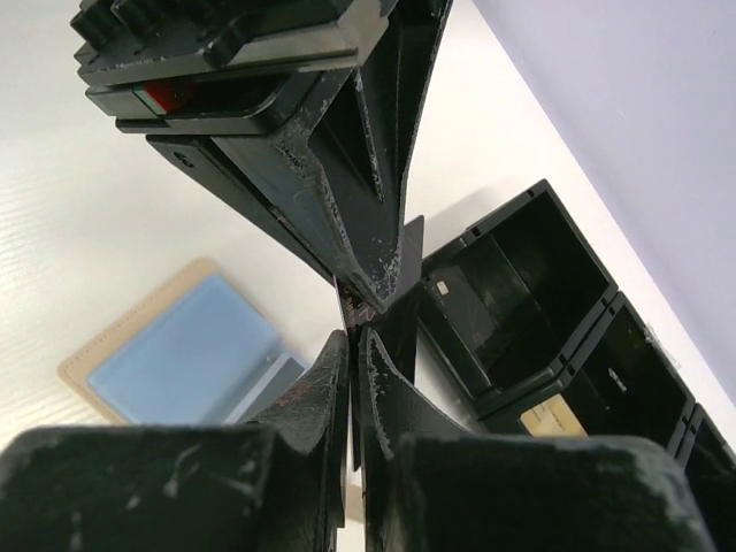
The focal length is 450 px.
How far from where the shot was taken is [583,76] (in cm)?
58.1

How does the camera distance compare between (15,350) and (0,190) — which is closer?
(15,350)

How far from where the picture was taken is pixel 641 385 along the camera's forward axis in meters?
0.417

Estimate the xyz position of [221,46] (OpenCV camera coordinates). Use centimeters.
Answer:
(-2.2, -3.5, 6.7)

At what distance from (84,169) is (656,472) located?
0.328m

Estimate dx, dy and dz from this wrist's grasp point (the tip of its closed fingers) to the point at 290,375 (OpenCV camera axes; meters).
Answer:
(-0.047, 0.042, 0.144)

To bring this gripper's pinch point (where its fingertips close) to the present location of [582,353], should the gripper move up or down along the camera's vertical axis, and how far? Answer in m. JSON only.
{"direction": "down", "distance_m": 0.036}

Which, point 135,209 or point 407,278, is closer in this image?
point 407,278

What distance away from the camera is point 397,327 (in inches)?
6.30

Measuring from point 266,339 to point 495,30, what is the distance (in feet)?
1.895

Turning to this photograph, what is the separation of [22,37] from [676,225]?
2.254 feet

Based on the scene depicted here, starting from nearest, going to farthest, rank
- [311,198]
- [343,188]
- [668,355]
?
[311,198] → [343,188] → [668,355]

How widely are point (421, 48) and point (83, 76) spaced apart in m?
0.079

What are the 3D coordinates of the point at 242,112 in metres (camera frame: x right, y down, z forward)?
(-0.021, -0.029, 0.076)

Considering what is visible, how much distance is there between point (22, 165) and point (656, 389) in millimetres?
517

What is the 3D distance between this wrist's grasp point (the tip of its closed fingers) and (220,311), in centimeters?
16.4

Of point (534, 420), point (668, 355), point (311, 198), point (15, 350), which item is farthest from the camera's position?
point (668, 355)

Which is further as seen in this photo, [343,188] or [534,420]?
[534,420]

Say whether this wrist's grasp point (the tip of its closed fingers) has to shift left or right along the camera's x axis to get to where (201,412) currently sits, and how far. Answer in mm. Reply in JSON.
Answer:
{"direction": "left", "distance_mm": 92}

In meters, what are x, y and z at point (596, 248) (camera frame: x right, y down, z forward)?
(0.284, -0.038, 0.556)

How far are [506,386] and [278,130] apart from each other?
0.298m

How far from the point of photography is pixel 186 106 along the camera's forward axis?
0.089m

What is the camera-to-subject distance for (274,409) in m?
0.084

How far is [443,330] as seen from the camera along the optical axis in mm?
333

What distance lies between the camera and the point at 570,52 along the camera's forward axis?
0.580 m

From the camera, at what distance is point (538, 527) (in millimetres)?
30

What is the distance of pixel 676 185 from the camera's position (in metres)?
0.554
